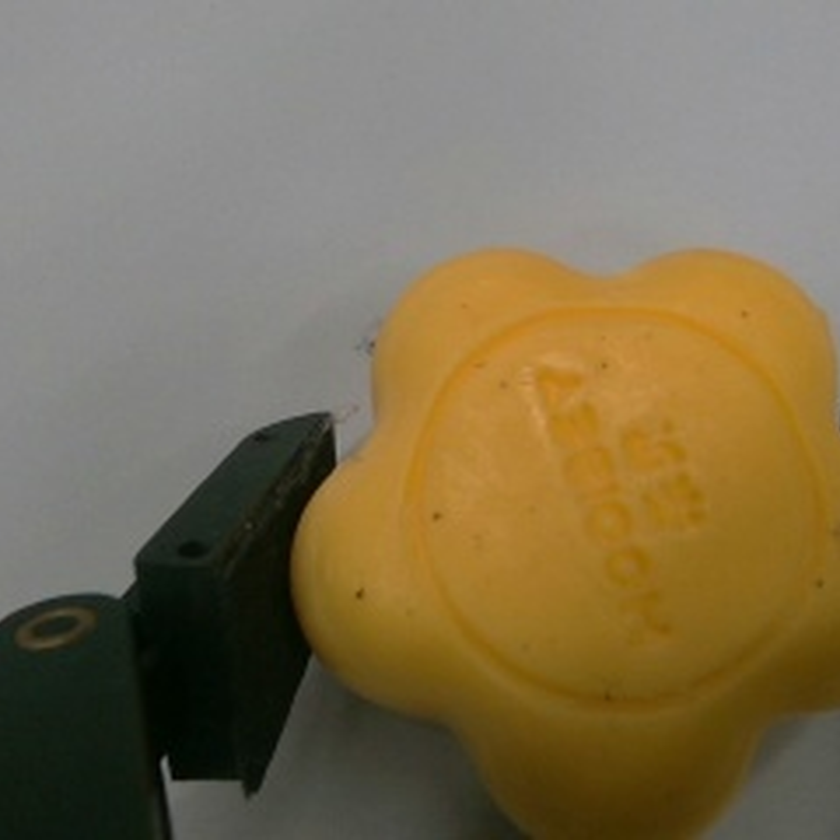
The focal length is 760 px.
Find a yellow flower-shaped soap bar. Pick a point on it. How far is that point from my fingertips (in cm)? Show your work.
Where the fingertips would meet: at (569, 470), depth ~ 11.4 cm
Yellow flower-shaped soap bar: at (610, 558), depth ~ 6.1 cm
Ahead = object depth - fingertip depth = 6.1 - 11.4 = -5.3 cm
Right of the fingertips ~ -0.1 cm
Down from the fingertips ~ 0.4 cm
Distance = sqrt(ahead**2 + right**2 + down**2) = sqrt((-5.3)**2 + (-0.1)**2 + 0.4**2) = 5.3 cm
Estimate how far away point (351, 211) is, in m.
0.12
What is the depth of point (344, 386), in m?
0.11
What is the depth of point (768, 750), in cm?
9.8
